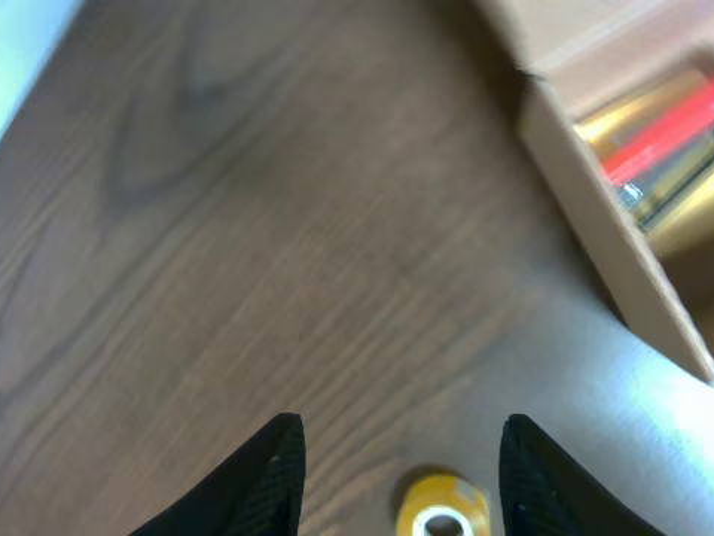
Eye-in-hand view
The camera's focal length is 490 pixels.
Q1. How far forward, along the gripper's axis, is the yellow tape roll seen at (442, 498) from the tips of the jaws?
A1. 123 millimeters

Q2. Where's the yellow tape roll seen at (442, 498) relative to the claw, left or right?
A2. right

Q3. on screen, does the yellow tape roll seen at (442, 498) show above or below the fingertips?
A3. below

